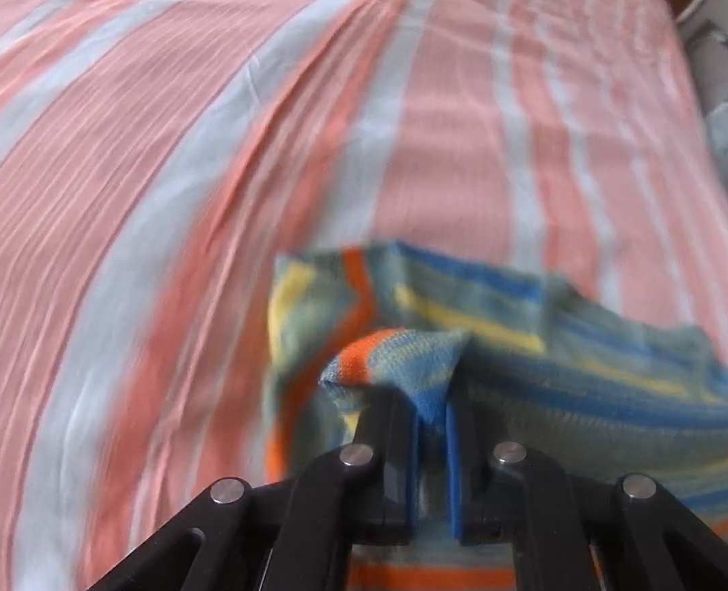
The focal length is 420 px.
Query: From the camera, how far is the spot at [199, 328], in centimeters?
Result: Maybe 14.3 centimeters.
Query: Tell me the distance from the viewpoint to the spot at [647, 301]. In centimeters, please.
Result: About 26.0 centimeters from the camera.
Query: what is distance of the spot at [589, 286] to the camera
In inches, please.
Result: Roughly 9.5 inches from the viewpoint.
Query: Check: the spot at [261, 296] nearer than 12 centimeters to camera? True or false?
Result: False.
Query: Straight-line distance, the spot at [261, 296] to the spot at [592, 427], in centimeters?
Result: ~16.4 centimeters
